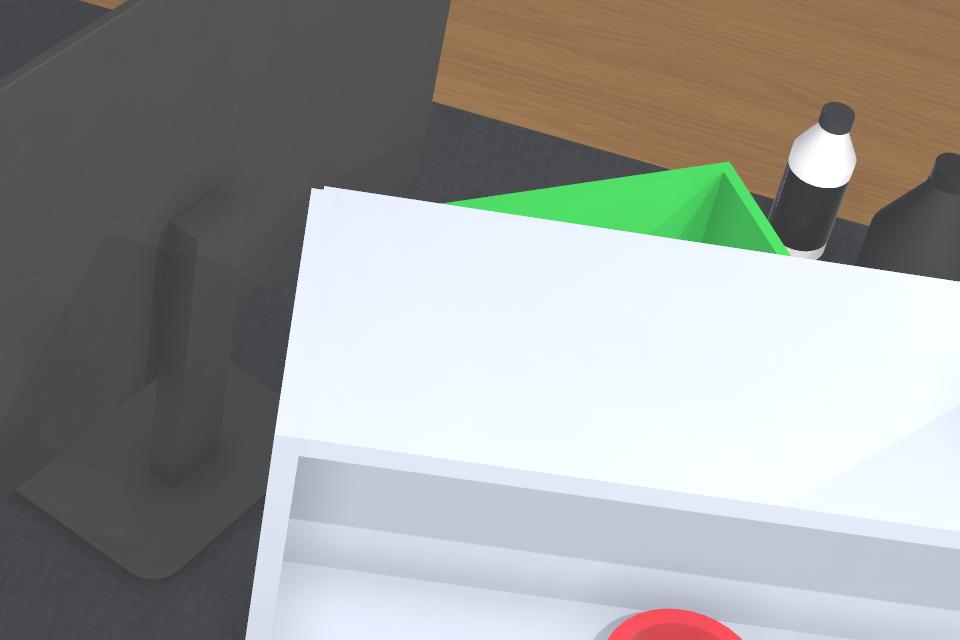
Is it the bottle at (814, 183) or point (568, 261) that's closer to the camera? Point (568, 261)
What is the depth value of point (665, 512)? 1.31 meters
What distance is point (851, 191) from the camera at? 3.39 meters
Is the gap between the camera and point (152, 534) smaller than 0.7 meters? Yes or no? No
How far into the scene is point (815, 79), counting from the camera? 3.57 meters
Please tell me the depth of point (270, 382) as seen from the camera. 1.89 meters
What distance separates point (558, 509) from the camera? 1.32 meters
